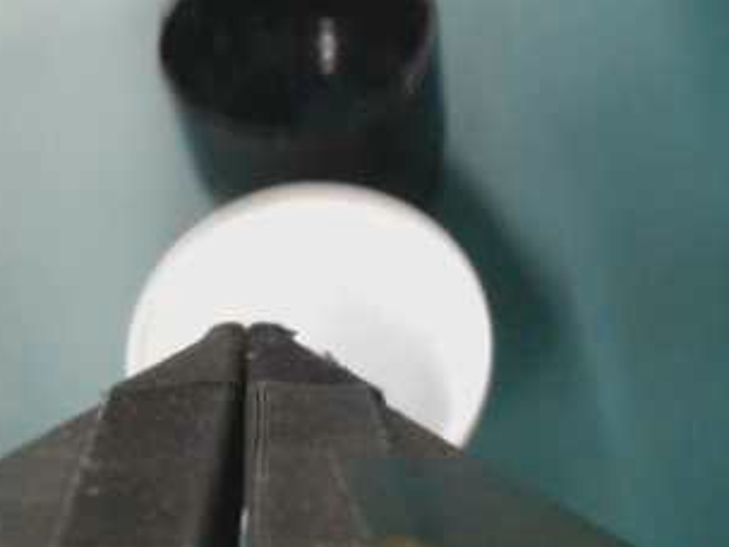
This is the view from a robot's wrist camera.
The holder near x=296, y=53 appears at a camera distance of 427 millimetres.
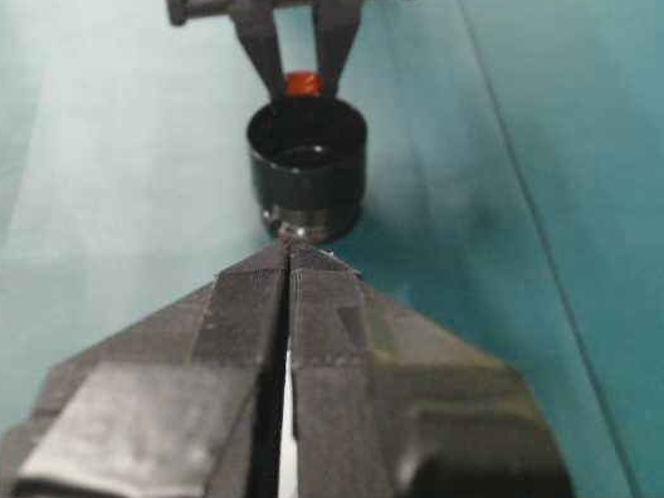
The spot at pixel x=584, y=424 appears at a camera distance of 398 millimetres.
